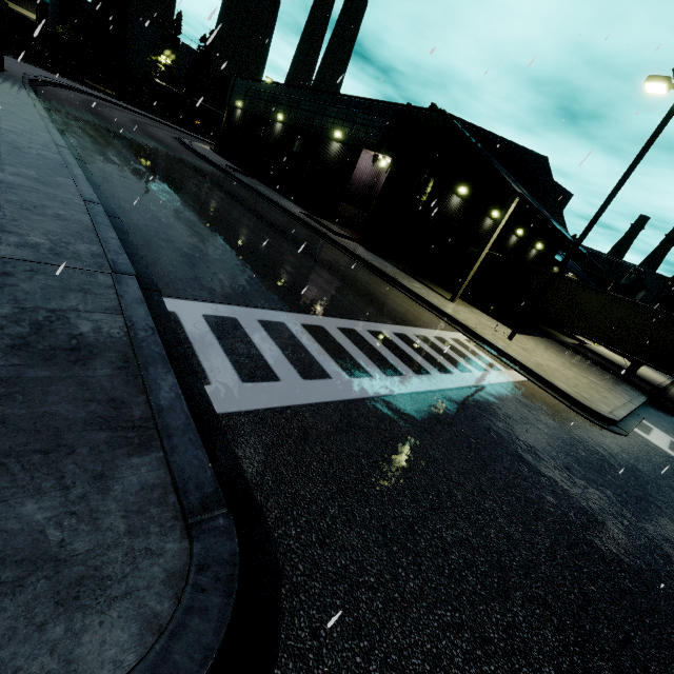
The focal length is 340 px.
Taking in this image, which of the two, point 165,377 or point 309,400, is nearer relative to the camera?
point 165,377

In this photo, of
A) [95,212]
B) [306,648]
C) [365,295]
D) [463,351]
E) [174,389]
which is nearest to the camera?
[306,648]

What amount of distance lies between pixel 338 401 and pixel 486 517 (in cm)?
248

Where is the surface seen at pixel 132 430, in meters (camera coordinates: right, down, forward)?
(-1.80, 0.82, 2.97)

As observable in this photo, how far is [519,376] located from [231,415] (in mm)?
10100

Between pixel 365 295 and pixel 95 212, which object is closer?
pixel 95 212

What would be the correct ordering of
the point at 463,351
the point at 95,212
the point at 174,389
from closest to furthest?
the point at 174,389, the point at 95,212, the point at 463,351

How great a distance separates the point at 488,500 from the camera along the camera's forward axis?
4664 mm

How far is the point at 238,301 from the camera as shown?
22.5ft

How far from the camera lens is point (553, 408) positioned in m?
9.60

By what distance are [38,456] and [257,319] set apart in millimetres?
4306

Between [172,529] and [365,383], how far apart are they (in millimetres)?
4122

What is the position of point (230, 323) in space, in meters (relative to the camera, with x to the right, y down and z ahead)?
(-1.88, -0.23, 5.94)

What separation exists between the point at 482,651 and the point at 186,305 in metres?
5.82

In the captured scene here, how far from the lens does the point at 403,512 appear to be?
3832 mm

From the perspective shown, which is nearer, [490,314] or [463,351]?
[463,351]

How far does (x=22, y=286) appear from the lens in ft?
13.2

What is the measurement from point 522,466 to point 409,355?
3379 millimetres

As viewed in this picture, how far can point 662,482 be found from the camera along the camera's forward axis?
26.6 ft

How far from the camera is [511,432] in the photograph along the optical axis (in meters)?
6.96

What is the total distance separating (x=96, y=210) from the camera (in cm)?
714

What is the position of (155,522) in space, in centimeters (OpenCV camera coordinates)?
(-129, 132, 240)

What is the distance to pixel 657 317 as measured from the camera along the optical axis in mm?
17109
